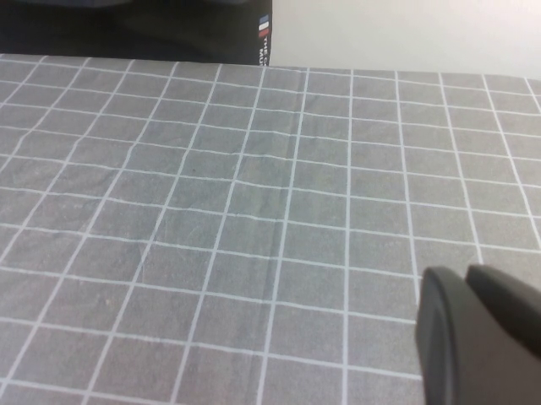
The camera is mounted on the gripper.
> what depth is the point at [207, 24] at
The point at [207, 24] sits about 0.610 m away.
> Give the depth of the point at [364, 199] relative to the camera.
Approximately 0.462 m.
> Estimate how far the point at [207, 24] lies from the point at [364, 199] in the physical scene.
They're about 0.303 m apart.
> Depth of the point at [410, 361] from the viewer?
The point at [410, 361] sits about 0.338 m away.
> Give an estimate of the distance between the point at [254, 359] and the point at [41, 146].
They're about 0.291 m apart.
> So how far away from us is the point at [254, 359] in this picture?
Roughly 0.325 m.
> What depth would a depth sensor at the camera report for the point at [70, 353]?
It's roughly 0.314 m from the lens.
